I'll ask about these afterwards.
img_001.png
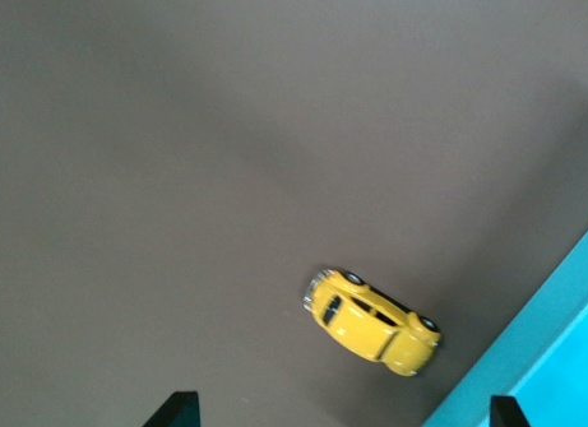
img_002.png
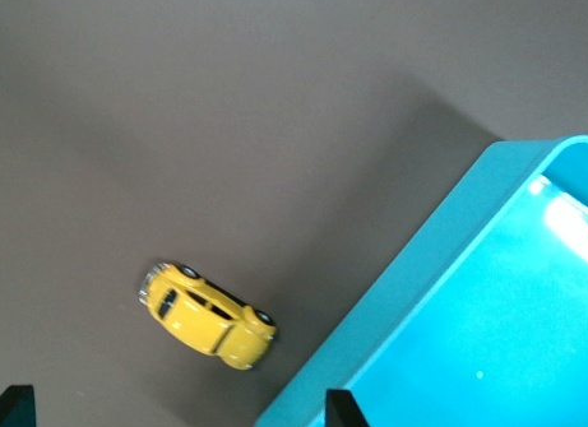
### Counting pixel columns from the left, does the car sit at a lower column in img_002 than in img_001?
yes

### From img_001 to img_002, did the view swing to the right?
yes

